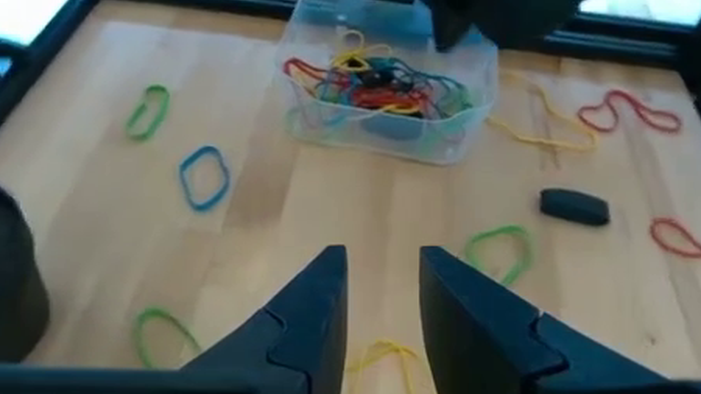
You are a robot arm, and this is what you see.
**How far is the surface at <236, 52> from me, looking through this camera? [millimeters] Roughly is fine. Reply in plain English.**
Around 565 mm.

**How far is the surface at <684, 186> from me, looking through this camera? [millimeters] Roughly is fine. Reply in plain English.**
Around 498 mm.

**How far is the surface at <317, 67> from me, looking through this camera? [millimeters] Roughly is fine. Reply in plain English.**
Around 541 mm.

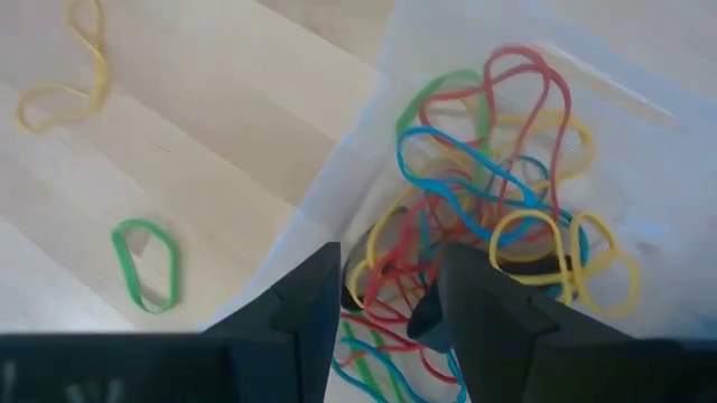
**How far is the bin near <671, 178> from me, looking through this camera? [millimeters] Roughly is fine. Reply in plain English.**
Around 169 mm.

**How far is the surface at <541, 177> from me, looking through this camera? [millimeters] Roughly is fine. Reply in plain English.**
Around 182 mm.

**How far is the surface at <606, 88> from me, looking through this camera? [millimeters] Roughly is fine. Reply in plain English.**
Around 173 mm.

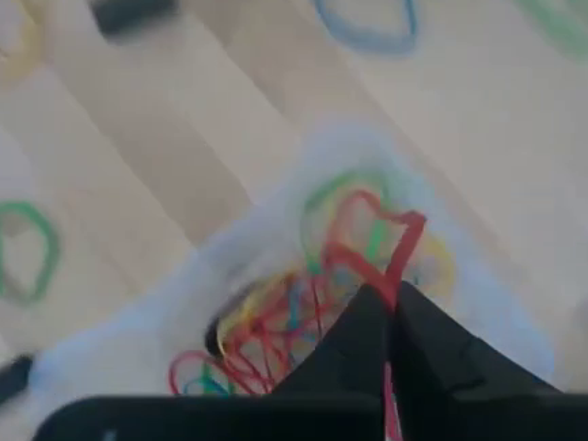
**How far is the surface at <182, 266> from me, looking through this camera? [millimeters] Roughly is fine. Reply in plain English.**
Around 281 mm.

**How far is the surface at <284, 48> from me, looking through this camera? [millimeters] Roughly is fine. Reply in plain English.**
Around 264 mm.

**How far is the surface at <164, 160> from me, looking through this camera? [millimeters] Roughly is fine. Reply in plain English.**
Around 282 mm.

